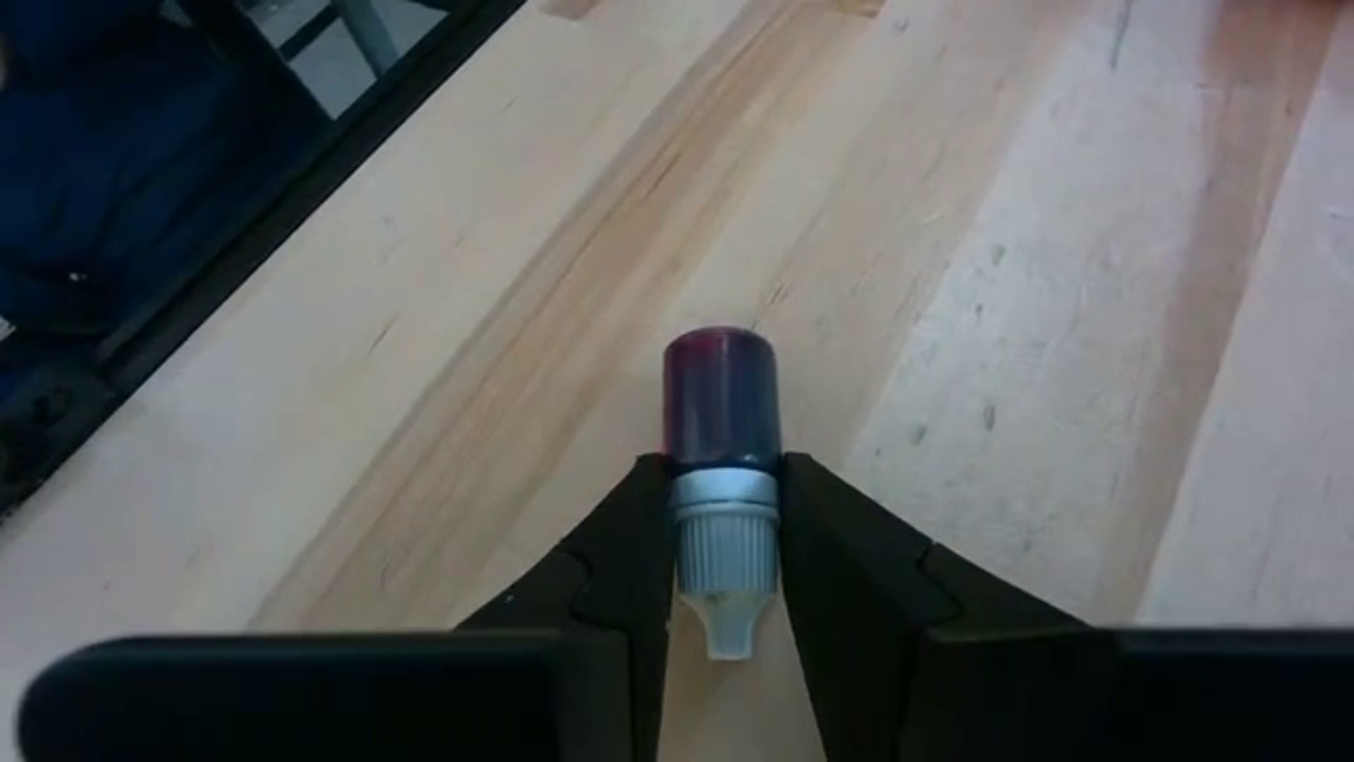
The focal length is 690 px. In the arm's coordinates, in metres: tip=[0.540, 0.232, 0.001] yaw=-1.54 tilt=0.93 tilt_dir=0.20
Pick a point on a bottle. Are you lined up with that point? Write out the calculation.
Bottle: pixel (722, 458)
Going straight down, the gripper lands at: (738, 494)
Offset right in the picture ≈ -0.001 m
Offset up in the picture ≈ 0.002 m
Picture right, in the arm's axes = (cos(yaw), sin(yaw)) = (cos(-1.54), sin(-1.54)) = (0.031, -1.000)
Picture up, in the arm's axes = (-sin(yaw), cos(yaw)) = (1.000, 0.031)
Move = offset right * picture right + offset up * picture up = -0.001 * (0.031, -1.000) + 0.002 * (1.000, 0.031) = (0.002, 0.001) m
Goal = tip + move = (0.540, 0.232) + (0.002, 0.001) = (0.542, 0.233) m
Length of the move = sqrt(0.002^2 + 0.001^2) = 0.002 m
Lined up (within 0.02 m)? 0.002 < 0.02, so yes
